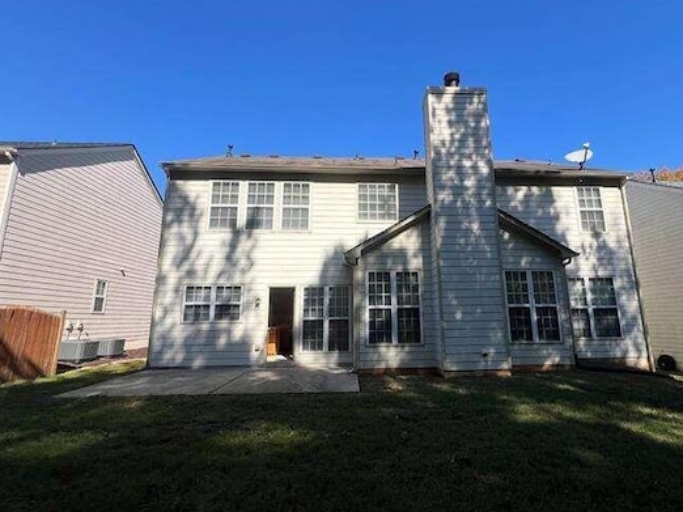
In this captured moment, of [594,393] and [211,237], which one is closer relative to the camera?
[594,393]

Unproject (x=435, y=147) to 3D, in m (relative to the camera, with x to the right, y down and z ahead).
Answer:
(2.73, -3.14, 11.14)

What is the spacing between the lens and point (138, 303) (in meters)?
20.0

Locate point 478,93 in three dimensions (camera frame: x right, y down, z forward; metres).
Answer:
(4.12, -4.86, 11.44)

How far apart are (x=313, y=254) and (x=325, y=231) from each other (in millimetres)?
883

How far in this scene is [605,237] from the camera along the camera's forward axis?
41.9 feet

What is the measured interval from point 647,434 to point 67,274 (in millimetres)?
18000

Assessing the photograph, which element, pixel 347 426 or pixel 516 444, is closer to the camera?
pixel 516 444

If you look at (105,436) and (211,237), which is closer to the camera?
(105,436)

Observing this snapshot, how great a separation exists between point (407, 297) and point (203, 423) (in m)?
6.49

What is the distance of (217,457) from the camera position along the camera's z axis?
4.65 metres

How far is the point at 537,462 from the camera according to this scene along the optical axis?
4.24 m

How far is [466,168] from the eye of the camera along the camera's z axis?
1102 centimetres

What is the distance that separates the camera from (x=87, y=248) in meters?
16.7

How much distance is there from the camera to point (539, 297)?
11056 mm

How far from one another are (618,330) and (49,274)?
19.5 meters

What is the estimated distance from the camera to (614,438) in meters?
5.01

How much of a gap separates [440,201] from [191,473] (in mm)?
8782

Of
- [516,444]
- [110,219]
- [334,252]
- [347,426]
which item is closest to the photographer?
[516,444]

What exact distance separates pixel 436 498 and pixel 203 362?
10091 millimetres

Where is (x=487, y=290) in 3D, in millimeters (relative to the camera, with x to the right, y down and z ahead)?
(3952, 911, 10260)

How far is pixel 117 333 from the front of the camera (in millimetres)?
18026

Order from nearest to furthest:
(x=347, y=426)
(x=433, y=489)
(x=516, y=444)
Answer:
(x=433, y=489) < (x=516, y=444) < (x=347, y=426)
